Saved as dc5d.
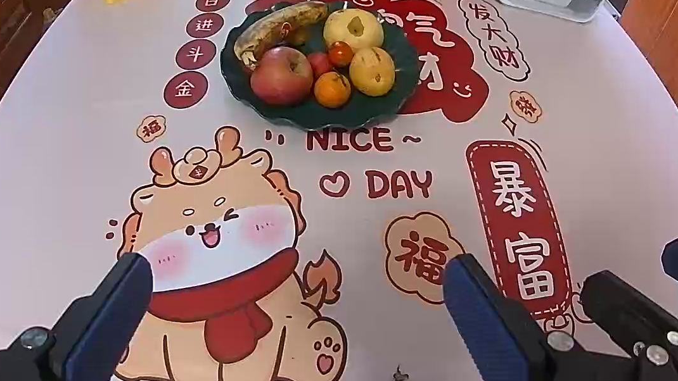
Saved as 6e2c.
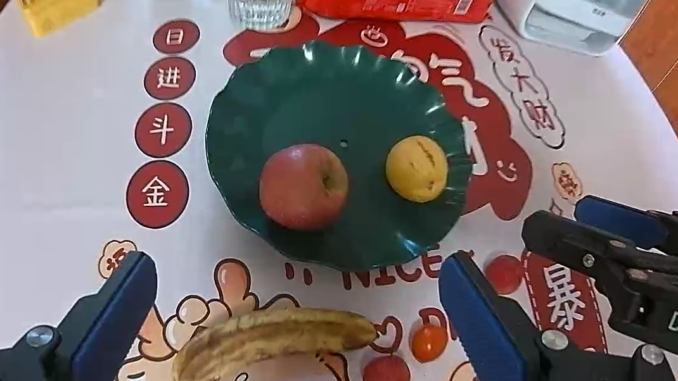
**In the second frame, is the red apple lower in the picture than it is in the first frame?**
Yes

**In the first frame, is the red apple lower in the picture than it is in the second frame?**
No

